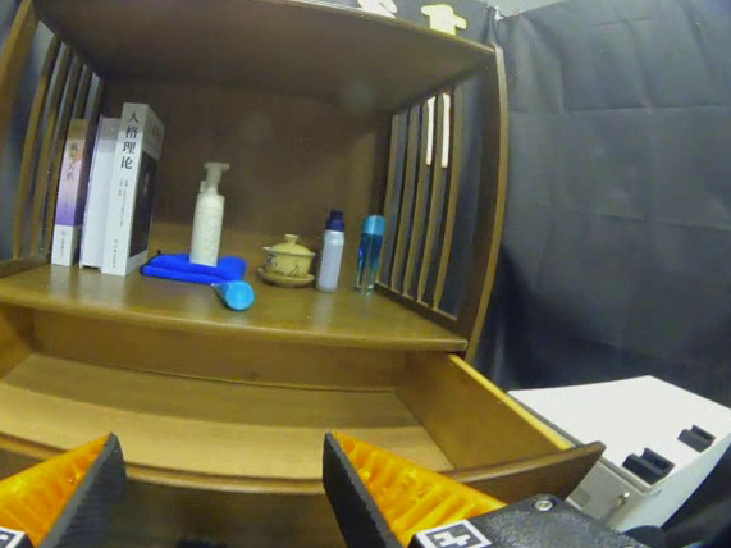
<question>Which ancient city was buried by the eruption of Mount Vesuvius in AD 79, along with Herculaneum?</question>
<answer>Pompeii</answer>
<question>What distance is the point at <364, 301> from the camera at?</question>
<answer>60.9 cm</answer>
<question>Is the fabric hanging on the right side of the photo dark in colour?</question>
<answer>Yes, the fabric hanging on the right side is dark.</answer>
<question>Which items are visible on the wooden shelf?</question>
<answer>Books, bottles, a lidded bowl on a saucer, a blue cloth, a blue-capped item</answer>
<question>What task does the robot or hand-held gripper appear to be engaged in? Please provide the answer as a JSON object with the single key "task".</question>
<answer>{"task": "opening or closing a wooden drawer, or placing an item in it"}</answer>
<question>What's the depth to the point at <179, 78>?</question>
<answer>57.7 cm</answer>
<question>Say whether the point at <561, 127> sits closer to the lens than the pulled-out drawer seen at <211, 402> does. Yes or no?</question>
<answer>No</answer>
